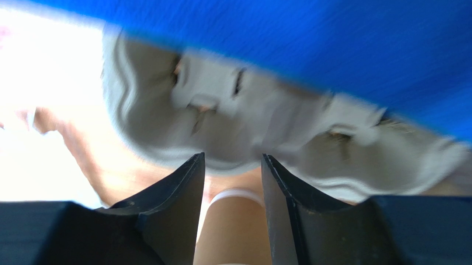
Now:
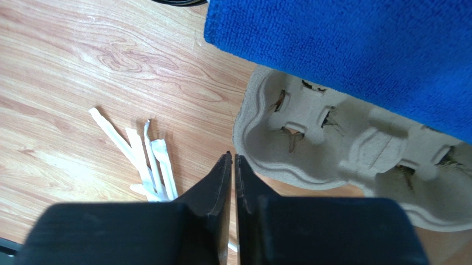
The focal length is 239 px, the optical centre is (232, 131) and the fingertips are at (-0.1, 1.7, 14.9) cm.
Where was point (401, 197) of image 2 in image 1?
[332, 171]
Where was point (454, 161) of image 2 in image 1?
[390, 120]
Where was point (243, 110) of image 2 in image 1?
[107, 86]
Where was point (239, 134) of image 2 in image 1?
[113, 117]
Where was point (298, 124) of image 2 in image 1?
[206, 97]
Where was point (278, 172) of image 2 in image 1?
[178, 159]
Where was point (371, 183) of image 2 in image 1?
[293, 159]
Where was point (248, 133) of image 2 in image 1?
[128, 115]
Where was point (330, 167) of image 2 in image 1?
[243, 145]
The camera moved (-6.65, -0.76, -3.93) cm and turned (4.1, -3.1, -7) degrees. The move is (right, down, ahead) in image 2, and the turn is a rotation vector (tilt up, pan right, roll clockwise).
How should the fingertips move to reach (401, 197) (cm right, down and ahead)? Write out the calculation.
In image 1: (332, 171)
Lens distortion: small
Corrected for the turn = (332, 171) rotated by (-4.1, 3.1, 7) degrees = (342, 203)
Disparity in x = 342 - 401 = -59 px
Pixels from centre = 342 - 232 = 110 px
Depth = (focal length × move right - pixels from centre × move ahead) / disparity = (239 × (-6.65) - 110 × (-3.93)) / (-59) = (-1589.35 - (-432.3)) / (-59) = -1157.05 / (-59) = 19.6 cm
Right of the camera ≈ 14.0 cm
Down from the camera ≈ 5.5 cm
From the fingertips = (right, down, depth) - fingertips = (14.0, 5.5, 19.6) - (-0.1, 1.7, 14.9) = (14.1, 3.8, 4.7) cm
Between the fingers? no
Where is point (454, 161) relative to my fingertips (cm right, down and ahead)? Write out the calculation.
In image 1: (390, 120)
Lens distortion: small
Corrected for the turn = (390, 120) rotated by (-4.1, 3.1, 7) degrees = (409, 158)
Disparity in x = 409 - 454 = -45 px
Pixels from centre = 409 - 232 = 177 px
Depth = (focal length × move right - pixels from centre × move ahead) / disparity = (239 × (-6.65) - 177 × (-3.93)) / (-45) = (-1589.35 - (-695.61)) / (-45) = -893.74 / (-45) = 19.9 cm
Right of the camera ≈ 18.7 cm
Down from the camera ≈ 2.5 cm
From the fingertips = (right, down, depth) - fingertips = (18.7, 2.5, 19.9) - (-0.1, 1.7, 14.9) = (18.8, 0.8, 5.0) cm
Between the fingers? no
